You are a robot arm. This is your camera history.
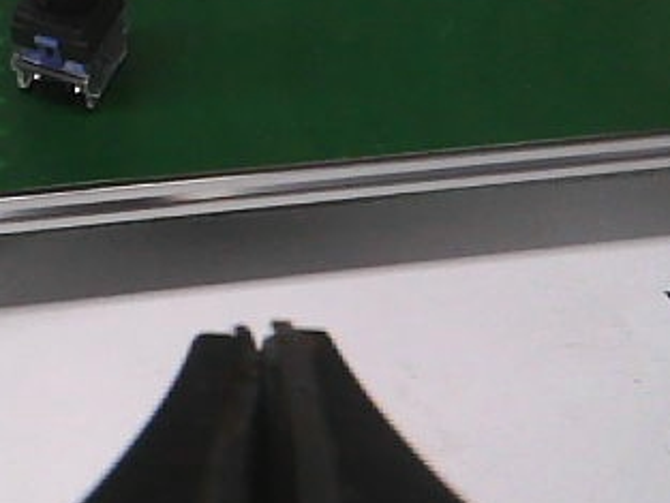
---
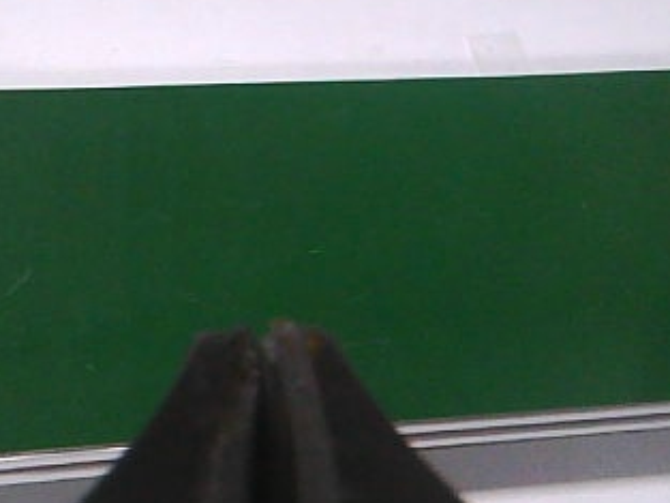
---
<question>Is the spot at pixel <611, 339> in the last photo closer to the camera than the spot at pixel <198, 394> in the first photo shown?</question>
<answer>Nope.</answer>
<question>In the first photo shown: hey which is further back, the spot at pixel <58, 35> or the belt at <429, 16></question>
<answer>The belt at <429, 16>.</answer>
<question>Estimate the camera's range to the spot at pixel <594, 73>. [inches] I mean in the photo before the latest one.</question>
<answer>15.7 inches.</answer>
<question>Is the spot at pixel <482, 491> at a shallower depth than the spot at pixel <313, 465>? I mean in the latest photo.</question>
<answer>Nope.</answer>
